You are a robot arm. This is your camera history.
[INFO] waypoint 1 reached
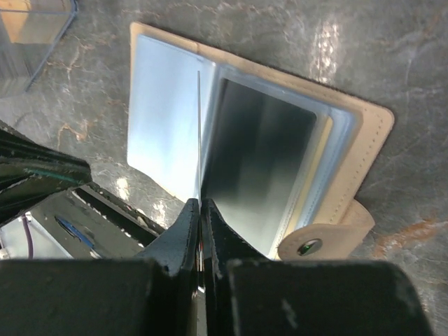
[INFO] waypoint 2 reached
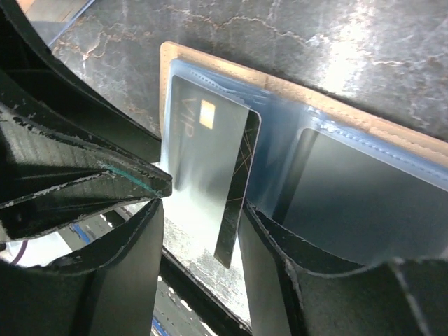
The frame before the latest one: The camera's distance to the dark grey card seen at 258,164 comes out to 0.158 metres.
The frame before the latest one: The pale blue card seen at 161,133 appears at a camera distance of 0.197 metres.
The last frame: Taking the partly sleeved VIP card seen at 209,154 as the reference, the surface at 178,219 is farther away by 0.040 metres.
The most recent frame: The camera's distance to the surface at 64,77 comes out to 0.140 metres.
